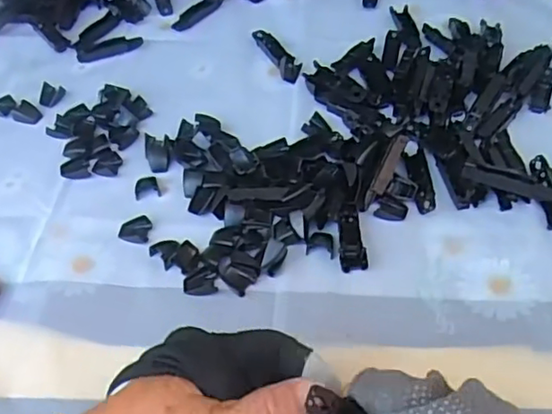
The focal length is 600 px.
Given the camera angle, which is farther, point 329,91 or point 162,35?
point 162,35

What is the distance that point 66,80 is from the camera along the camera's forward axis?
1.844 feet

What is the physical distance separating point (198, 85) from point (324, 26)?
5.66 inches

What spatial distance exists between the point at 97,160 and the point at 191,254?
129 millimetres

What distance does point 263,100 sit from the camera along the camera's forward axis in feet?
1.758

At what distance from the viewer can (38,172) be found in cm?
48.3

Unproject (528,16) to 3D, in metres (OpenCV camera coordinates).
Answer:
(0.249, -0.188, 0.595)

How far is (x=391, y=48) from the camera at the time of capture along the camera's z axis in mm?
564

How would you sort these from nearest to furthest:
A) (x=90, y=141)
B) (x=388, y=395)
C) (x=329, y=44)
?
(x=388, y=395), (x=90, y=141), (x=329, y=44)

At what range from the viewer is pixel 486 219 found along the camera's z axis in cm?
44.2

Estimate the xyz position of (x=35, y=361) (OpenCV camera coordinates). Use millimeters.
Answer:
(-153, 98, 377)

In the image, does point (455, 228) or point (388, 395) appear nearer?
point (388, 395)

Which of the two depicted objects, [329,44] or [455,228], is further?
[329,44]

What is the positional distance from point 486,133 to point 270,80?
19.6cm

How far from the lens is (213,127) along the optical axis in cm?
50.5

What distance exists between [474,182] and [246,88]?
0.728ft

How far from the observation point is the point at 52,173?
0.482 metres

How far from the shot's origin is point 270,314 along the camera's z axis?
40.2 centimetres

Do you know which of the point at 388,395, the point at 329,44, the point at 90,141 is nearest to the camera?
the point at 388,395

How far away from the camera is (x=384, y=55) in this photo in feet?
1.829

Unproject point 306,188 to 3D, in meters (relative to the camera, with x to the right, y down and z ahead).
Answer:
(0.022, -0.014, 0.444)

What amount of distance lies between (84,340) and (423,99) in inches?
12.70

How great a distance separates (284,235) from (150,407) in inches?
7.77
